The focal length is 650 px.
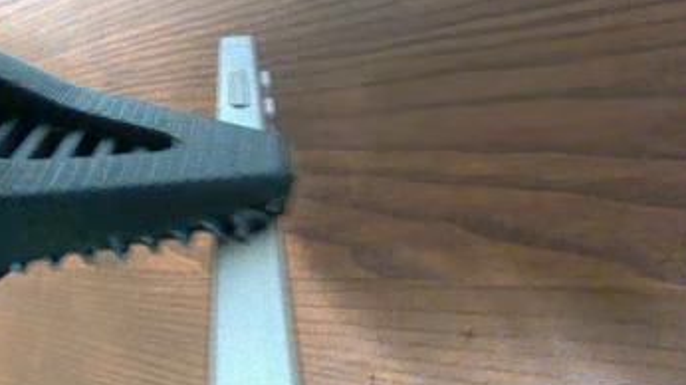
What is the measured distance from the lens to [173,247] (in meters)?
0.296

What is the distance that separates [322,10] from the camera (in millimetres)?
277

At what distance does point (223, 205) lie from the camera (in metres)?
0.074

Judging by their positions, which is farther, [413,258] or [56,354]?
[56,354]

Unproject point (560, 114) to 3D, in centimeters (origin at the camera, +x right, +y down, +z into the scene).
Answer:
(6.5, -2.3, 20.9)

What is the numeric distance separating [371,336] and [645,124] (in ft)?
0.345

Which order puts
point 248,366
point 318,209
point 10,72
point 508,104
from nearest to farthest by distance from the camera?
point 248,366, point 10,72, point 508,104, point 318,209

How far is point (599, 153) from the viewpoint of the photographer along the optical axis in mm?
199

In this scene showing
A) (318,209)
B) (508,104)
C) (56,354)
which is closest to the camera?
(508,104)

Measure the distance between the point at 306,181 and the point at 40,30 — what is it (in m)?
0.276

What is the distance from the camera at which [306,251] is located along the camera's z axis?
248 mm

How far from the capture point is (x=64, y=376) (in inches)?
12.51

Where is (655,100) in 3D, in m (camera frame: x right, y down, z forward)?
(0.086, -0.025, 0.195)

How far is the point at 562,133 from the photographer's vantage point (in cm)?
20.7

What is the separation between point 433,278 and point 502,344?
31 mm

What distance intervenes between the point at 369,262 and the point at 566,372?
0.243ft

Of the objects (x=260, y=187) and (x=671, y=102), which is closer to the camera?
(x=260, y=187)

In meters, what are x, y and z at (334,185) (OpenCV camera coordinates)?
(-0.004, -0.002, 0.249)

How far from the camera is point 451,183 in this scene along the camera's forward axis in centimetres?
22.2

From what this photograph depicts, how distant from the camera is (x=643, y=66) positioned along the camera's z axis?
0.200 meters

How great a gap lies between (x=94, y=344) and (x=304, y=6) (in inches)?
7.58

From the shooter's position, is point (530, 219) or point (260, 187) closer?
point (260, 187)

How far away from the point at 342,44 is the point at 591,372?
153 mm
